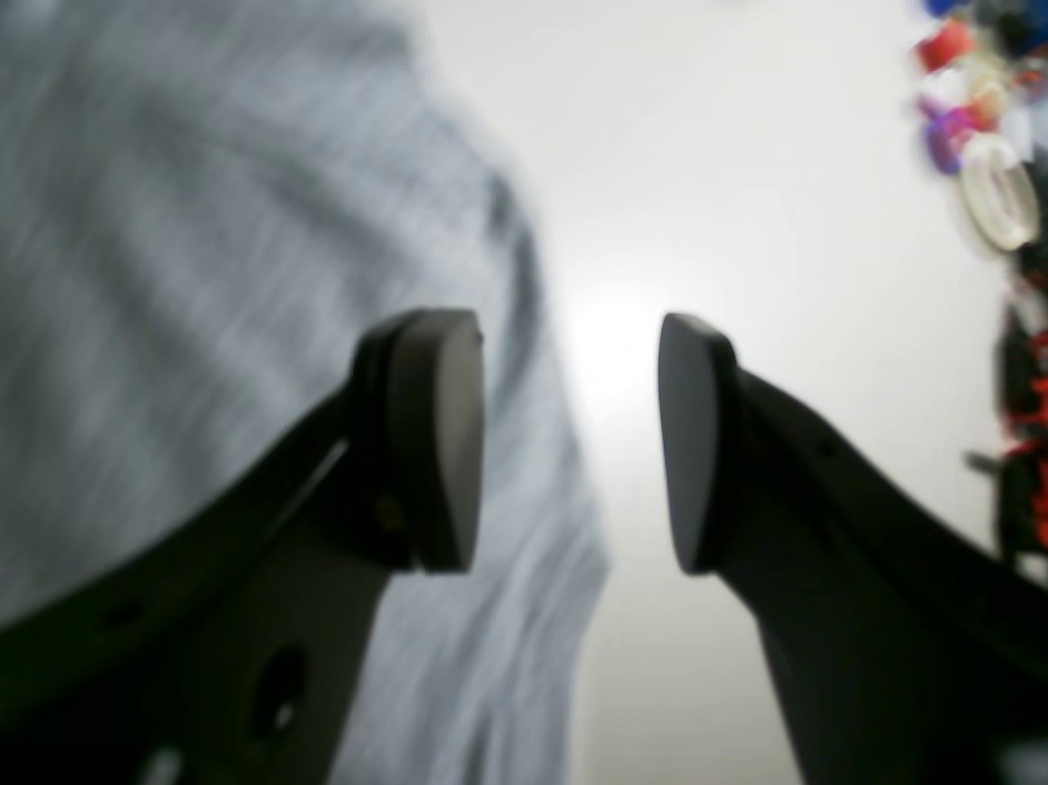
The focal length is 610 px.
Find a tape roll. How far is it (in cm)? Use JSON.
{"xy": [1002, 201], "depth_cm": 60.5}
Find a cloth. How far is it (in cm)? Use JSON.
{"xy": [135, 221], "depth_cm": 17.8}
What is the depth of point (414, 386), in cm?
8.4
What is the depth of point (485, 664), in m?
0.215
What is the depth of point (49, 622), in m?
0.052
